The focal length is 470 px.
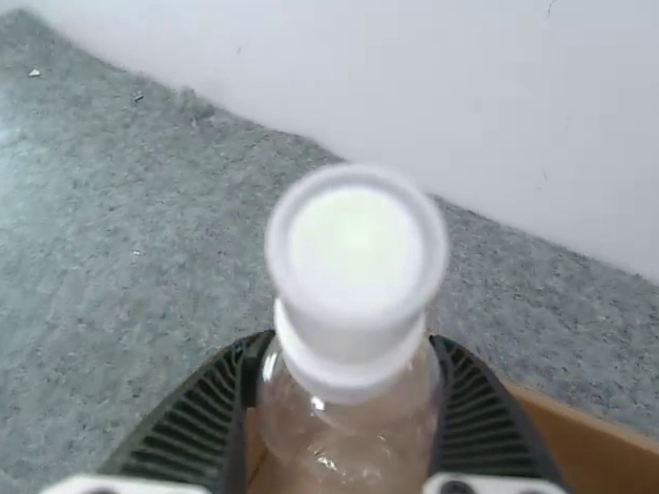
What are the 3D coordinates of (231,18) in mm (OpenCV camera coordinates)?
(-83, -195, 408)

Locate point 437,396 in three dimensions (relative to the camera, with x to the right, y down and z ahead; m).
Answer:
(0.024, 0.033, 0.102)

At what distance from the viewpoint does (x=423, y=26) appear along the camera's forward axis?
0.321m

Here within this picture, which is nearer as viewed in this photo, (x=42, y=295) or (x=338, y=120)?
(x=42, y=295)

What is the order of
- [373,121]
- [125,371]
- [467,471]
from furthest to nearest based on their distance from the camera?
1. [373,121]
2. [125,371]
3. [467,471]

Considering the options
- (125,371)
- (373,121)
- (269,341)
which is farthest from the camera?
(373,121)

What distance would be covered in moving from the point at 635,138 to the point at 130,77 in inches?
17.68

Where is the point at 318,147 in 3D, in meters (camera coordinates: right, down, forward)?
(-0.009, -0.088, 0.422)

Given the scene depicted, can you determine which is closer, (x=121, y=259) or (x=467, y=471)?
(x=467, y=471)

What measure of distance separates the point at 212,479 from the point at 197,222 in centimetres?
29.3

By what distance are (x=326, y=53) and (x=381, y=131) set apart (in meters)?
0.076

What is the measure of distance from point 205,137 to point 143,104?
0.084 m

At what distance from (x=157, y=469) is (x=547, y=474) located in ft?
0.216

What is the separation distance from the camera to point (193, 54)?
0.458 metres

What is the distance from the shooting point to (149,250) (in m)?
0.335

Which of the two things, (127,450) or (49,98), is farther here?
(49,98)

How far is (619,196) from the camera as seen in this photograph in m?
0.325

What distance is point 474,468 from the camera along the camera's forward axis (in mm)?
81

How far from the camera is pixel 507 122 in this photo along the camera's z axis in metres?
0.331

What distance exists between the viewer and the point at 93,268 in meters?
0.325

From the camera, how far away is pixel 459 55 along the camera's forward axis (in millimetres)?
319

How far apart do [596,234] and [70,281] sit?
0.372 m

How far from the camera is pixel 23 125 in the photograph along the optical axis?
17.04 inches
